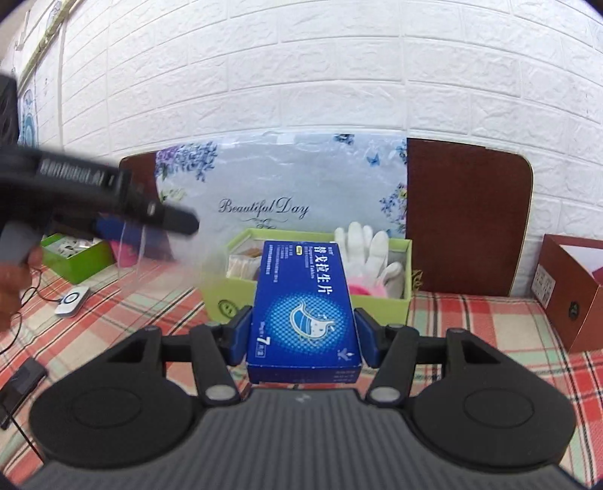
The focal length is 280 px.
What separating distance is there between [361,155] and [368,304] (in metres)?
0.22

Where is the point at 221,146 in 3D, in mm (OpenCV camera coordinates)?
(-142, -171, 460)

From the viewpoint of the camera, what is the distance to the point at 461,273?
407 millimetres

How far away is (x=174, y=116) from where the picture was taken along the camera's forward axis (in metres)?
0.49

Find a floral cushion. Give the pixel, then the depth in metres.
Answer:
[283,188], 0.453 metres

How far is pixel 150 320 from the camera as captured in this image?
0.40m

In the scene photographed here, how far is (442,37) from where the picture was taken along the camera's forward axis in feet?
0.98

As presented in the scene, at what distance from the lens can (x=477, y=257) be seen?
389mm

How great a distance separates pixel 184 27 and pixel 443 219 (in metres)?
0.61

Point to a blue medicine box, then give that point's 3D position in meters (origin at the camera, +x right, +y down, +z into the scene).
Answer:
(305, 305), at (0.002, 0.029, 0.131)

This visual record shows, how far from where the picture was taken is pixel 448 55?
1.015 feet

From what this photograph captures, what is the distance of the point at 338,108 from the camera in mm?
400

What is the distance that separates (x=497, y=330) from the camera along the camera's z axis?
12.26 inches

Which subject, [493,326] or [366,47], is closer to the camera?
[493,326]

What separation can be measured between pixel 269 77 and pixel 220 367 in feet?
1.52

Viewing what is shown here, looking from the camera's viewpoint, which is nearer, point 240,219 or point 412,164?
point 412,164

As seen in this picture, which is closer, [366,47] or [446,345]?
[446,345]

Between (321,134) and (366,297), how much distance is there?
25.8cm

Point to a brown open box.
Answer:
[569,290]

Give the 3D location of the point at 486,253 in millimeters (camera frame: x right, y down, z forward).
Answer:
(297, 16, 381)
